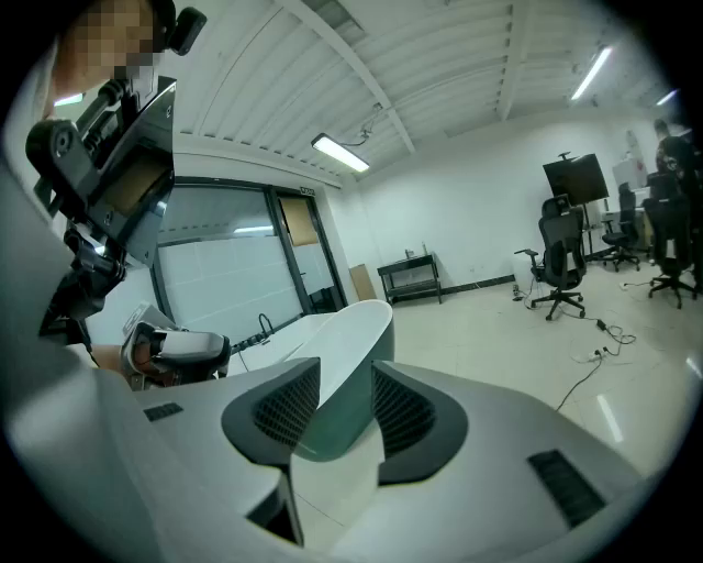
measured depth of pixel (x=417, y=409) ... 2.5 in
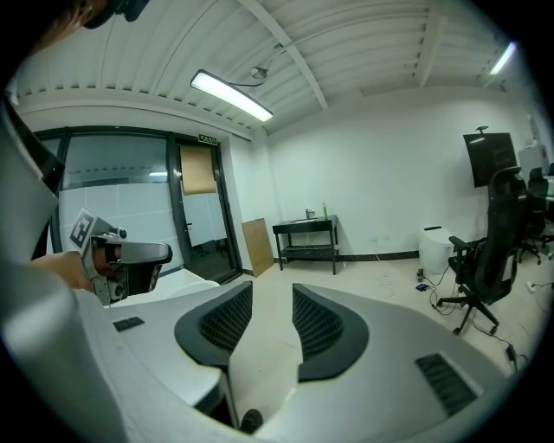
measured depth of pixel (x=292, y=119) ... 82.8 in
